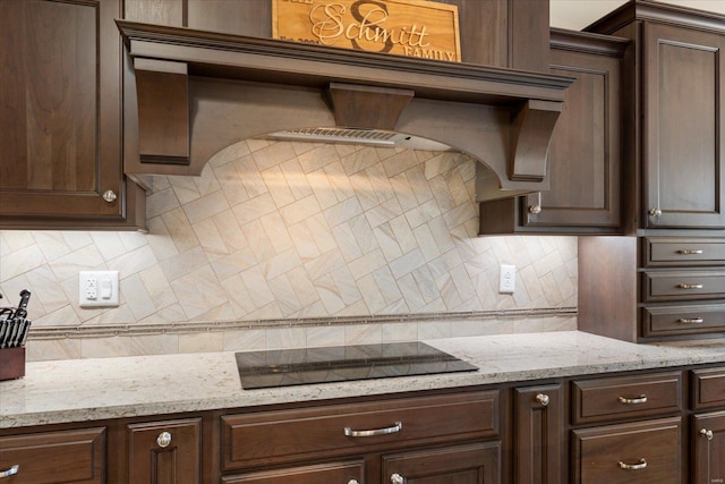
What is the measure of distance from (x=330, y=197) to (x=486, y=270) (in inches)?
31.5

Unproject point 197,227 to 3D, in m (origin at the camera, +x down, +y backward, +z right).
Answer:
(-0.06, -1.82, -0.64)

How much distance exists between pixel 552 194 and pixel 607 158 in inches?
12.5

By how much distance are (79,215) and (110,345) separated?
56cm

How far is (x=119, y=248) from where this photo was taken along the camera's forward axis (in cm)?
174

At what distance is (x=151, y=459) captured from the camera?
4.08 feet

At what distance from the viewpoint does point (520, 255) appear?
2.22 m

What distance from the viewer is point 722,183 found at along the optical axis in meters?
2.05

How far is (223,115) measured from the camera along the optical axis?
4.77 ft

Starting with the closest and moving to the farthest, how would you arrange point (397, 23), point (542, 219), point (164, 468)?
point (164, 468)
point (397, 23)
point (542, 219)

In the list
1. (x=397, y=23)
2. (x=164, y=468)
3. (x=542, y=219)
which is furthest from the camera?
(x=542, y=219)

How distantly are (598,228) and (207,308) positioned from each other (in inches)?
64.5

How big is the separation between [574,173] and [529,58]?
1.73ft

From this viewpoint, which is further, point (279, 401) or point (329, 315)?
point (329, 315)

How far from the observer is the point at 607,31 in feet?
6.87

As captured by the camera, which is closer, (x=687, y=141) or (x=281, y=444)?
(x=281, y=444)

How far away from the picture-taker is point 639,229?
1957mm

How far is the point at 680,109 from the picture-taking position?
78.6 inches

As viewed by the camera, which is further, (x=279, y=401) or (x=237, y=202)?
(x=237, y=202)

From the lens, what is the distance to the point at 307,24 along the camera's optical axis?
59.3 inches

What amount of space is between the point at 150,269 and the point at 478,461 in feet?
4.40

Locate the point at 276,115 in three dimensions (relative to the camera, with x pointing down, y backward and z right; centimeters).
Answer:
(-40, -150, -27)

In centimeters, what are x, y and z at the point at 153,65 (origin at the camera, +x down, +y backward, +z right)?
(-49, -131, -58)
